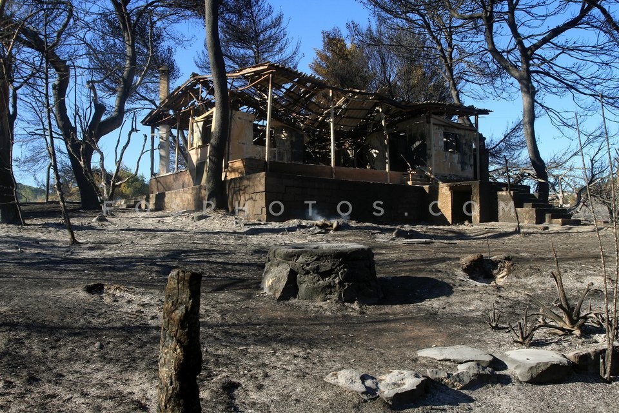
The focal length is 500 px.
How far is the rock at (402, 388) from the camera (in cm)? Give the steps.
Edge pixels: (378, 386), (426, 386)
Real size ≈ 30.7 cm
Size in pixels = 426 - 378 = 48 px
Distance from the camera = focal length * real size / size in pixels = 500 * 30.7 / 48 = 319.8 cm
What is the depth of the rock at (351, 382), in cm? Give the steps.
Edge pixels: (328, 373), (378, 396)
Real size ≈ 35.1 cm
Size in pixels = sqrt((378 - 328)^2 + (396 - 373)^2) = 55 px
Distance from the camera = focal length * real size / size in pixels = 500 * 35.1 / 55 = 319.1 cm
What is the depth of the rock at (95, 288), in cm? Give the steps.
Edge pixels: (82, 289), (104, 288)
Real size ≈ 23.0 cm
Size in pixels = sqrt((104 - 82)^2 + (289 - 288)^2) = 22 px
Distance from the camera = focal length * real size / size in pixels = 500 * 23.0 / 22 = 522.7 cm
